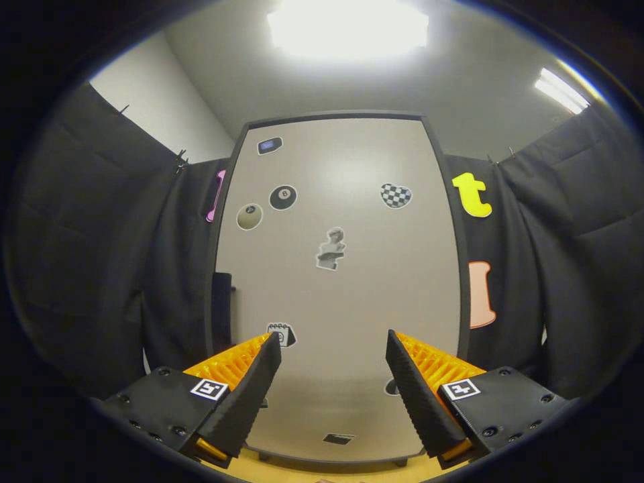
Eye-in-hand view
**Question:** At what distance from the camera does the surface at x=365, y=127 appear (centimeters)? A rough figure will do.
**Answer:** 33 cm

**Question:** What's the as-the-crow-flies distance from the surface at x=463, y=303 to the surface at x=378, y=247 (centimeters)? A rough figure will do.
**Answer:** 15 cm

**Question:** Could you check which is nearer to the camera, the surface at x=387, y=173 or the surface at x=366, y=333?
**Answer:** the surface at x=366, y=333

**Question:** What is the depth value of the surface at x=379, y=400 (centimeters)? A rough figure will do.
**Answer:** 20 cm

